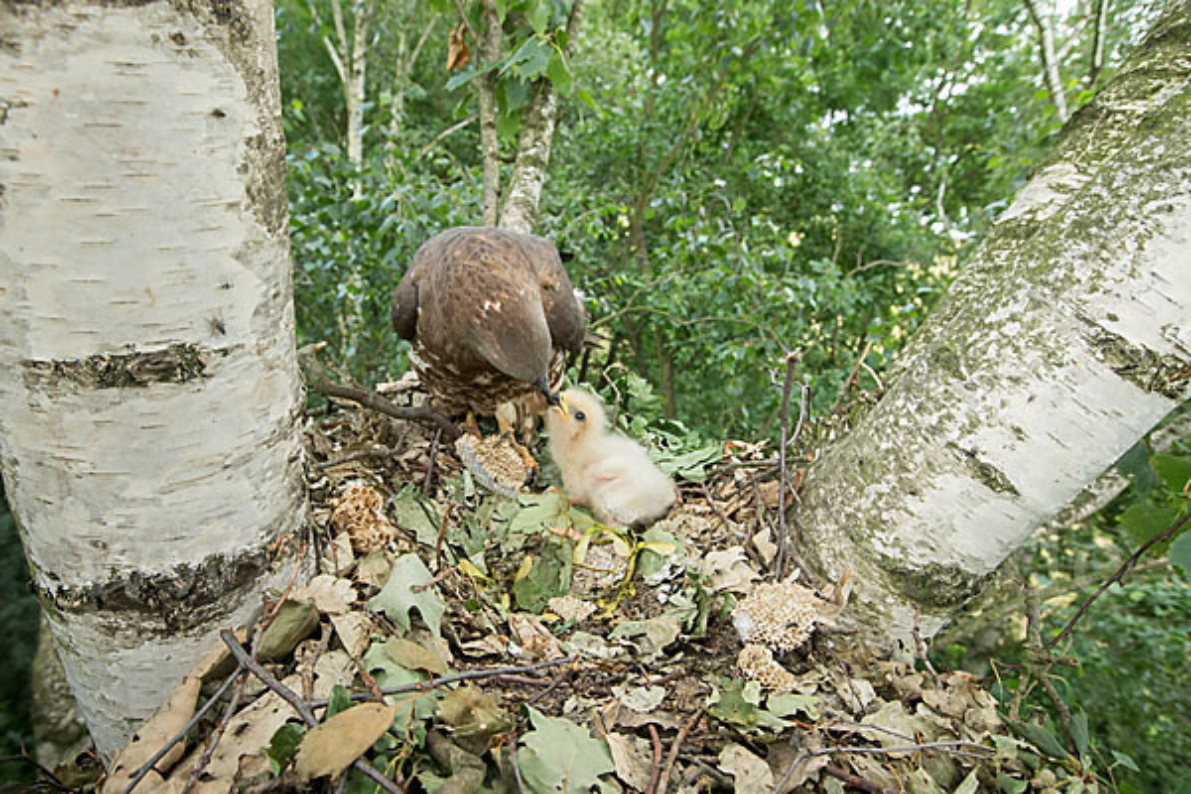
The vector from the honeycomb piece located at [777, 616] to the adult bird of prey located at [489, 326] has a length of 468 mm.
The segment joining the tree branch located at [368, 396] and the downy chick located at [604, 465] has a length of 266 mm.
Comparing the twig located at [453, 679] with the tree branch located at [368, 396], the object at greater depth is the tree branch.
